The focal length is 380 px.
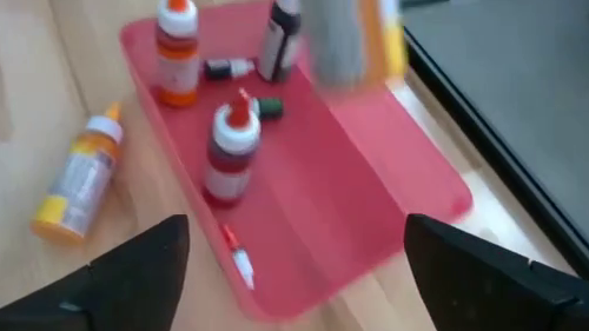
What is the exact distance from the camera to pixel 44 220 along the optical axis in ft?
0.768

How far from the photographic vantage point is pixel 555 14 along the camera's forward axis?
94.44 inches

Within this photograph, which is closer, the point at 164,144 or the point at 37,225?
the point at 37,225

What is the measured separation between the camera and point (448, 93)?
428mm

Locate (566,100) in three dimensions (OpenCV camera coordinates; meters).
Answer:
(1.336, -0.319, 1.971)

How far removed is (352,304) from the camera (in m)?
0.293

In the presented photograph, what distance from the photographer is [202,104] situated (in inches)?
13.89

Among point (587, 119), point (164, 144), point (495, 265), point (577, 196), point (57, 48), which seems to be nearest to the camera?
point (495, 265)

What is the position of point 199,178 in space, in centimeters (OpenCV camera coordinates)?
(-7.9, 1.1, 31.4)

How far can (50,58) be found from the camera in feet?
1.106

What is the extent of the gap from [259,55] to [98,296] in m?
0.337

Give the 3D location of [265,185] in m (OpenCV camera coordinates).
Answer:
(-0.025, 0.017, 0.327)

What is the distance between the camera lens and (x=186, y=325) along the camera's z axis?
0.837 ft

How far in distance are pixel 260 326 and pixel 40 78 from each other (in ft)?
0.927

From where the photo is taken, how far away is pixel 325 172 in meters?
0.349

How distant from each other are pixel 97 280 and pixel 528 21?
2.739 meters

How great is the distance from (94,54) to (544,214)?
0.451m

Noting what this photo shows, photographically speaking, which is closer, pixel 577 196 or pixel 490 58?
pixel 577 196

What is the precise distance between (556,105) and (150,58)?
7.020ft

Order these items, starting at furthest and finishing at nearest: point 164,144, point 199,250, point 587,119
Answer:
point 587,119
point 164,144
point 199,250

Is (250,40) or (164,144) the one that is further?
(250,40)

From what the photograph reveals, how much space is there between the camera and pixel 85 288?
6.2cm

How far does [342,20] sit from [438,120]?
32.0 cm
